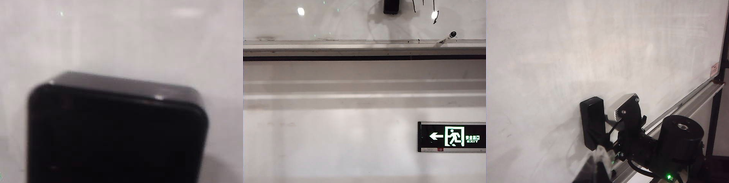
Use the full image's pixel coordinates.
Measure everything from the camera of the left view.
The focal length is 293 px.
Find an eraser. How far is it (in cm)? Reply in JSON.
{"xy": [114, 177], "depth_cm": 10.2}
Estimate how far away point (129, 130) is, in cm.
9.6
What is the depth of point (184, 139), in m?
0.09
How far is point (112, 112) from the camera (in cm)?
9.4
